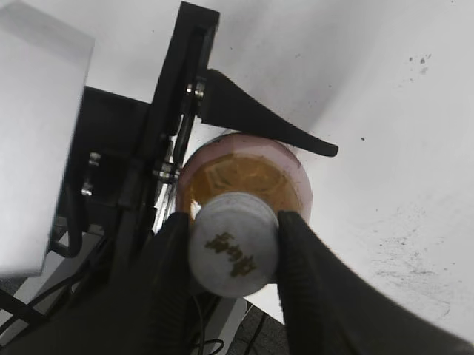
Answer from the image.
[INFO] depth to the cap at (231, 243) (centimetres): 11
